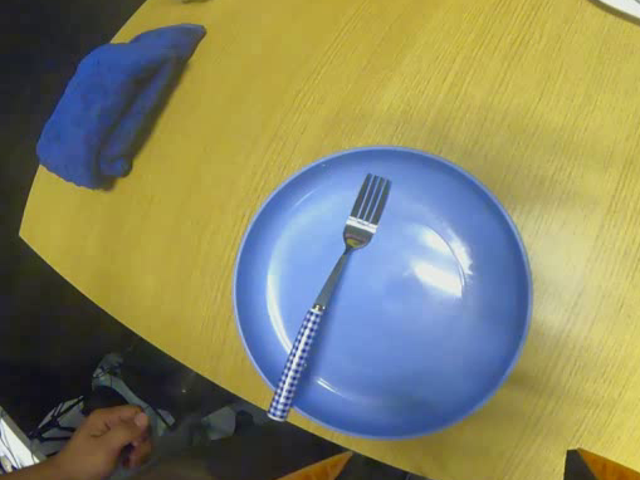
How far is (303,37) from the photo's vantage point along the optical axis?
0.356 meters

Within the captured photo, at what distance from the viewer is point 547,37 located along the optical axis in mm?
264

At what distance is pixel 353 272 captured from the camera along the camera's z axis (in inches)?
11.57

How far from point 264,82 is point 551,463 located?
0.445m

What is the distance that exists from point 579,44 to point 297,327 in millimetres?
340

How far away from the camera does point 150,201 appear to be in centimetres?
40.6

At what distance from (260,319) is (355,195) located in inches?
4.91

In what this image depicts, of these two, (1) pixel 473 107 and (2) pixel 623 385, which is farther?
(1) pixel 473 107

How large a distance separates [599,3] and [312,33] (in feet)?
0.853

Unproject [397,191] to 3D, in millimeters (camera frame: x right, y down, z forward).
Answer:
(53, -39, 284)

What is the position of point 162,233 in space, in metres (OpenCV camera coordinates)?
(-0.159, -0.013, 0.392)

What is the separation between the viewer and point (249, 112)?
1.195ft

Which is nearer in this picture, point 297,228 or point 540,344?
point 540,344

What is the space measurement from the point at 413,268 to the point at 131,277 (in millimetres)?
301

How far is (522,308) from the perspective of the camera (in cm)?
22.6

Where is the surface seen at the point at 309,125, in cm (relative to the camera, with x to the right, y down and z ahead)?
(-1.4, -10.9, 33.5)

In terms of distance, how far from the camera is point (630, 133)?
229 millimetres

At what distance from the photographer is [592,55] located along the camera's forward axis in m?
0.247

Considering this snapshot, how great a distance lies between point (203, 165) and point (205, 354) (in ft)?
0.639

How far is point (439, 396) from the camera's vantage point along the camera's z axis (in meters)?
0.252

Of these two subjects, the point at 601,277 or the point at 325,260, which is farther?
the point at 325,260
